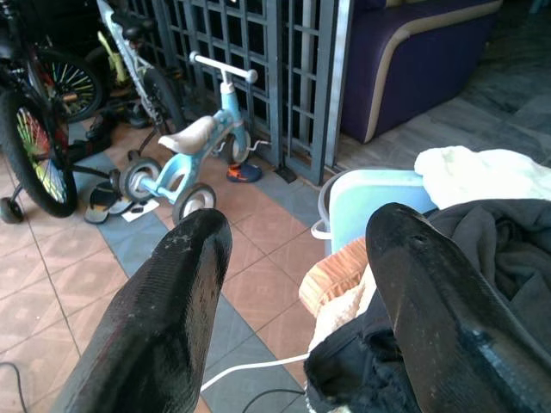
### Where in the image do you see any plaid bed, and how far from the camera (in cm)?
plaid bed not found

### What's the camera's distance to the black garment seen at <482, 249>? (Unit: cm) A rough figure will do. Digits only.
21

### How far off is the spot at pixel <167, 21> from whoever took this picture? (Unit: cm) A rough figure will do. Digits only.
163

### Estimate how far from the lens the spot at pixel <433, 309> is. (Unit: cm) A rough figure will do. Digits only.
6

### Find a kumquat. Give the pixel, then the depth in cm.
not visible

